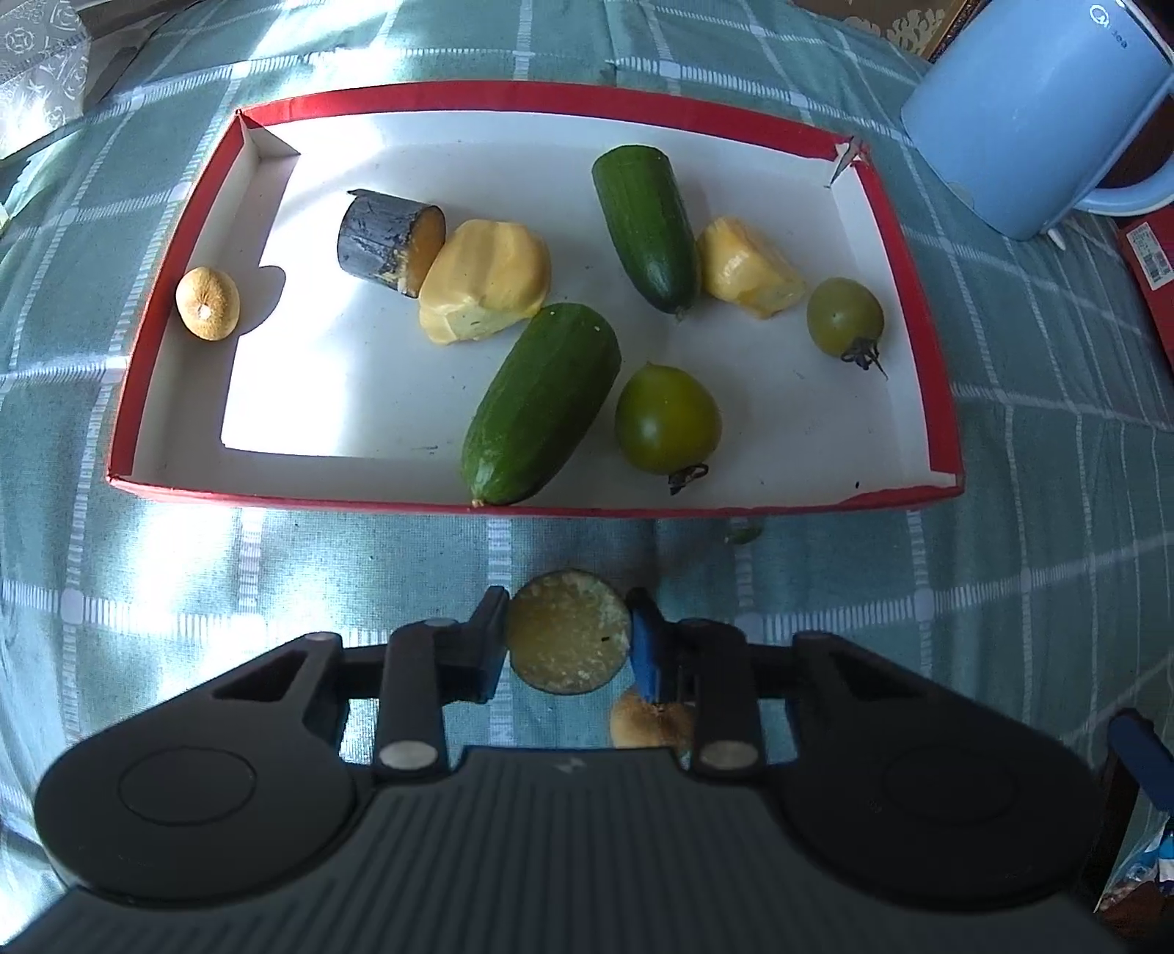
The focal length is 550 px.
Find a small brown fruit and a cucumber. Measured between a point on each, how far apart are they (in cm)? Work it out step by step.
Small brown fruit: pixel (205, 296), depth ~ 16.4 cm
Cucumber: pixel (556, 376), depth ~ 15.9 cm
Gap in the image plane ~ 13.7 cm
Depth gap = 16.4 - 15.9 = 0.5 cm
Total distance = sqrt(gap in the image plane**2 + depth gap**2) = sqrt(13.7**2 + 0.5**2) = 13.7 cm
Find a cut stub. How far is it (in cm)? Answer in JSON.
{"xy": [389, 236], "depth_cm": 16.8}
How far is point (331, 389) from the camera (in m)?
0.186
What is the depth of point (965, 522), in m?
0.210
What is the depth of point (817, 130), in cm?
22.0
